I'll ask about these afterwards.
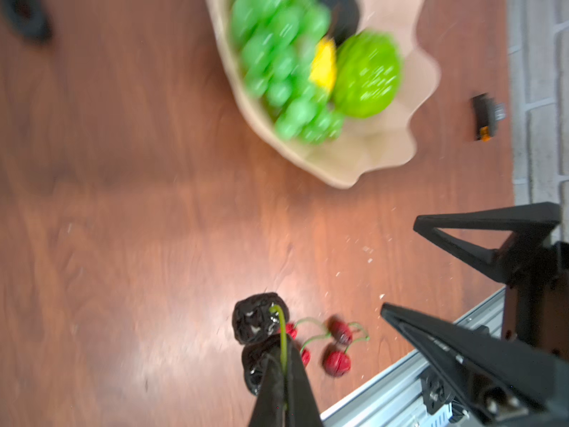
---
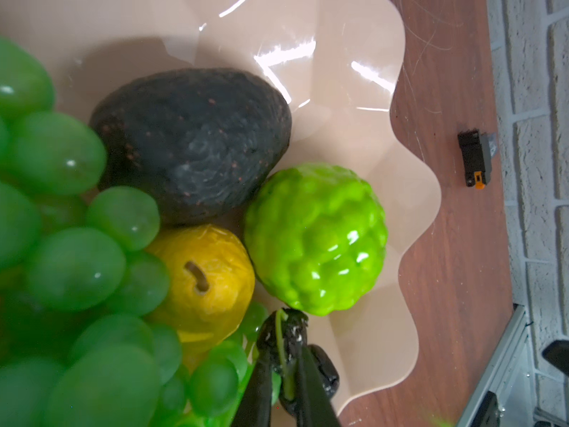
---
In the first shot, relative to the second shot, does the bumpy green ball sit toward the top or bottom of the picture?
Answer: top
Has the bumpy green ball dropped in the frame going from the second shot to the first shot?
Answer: no
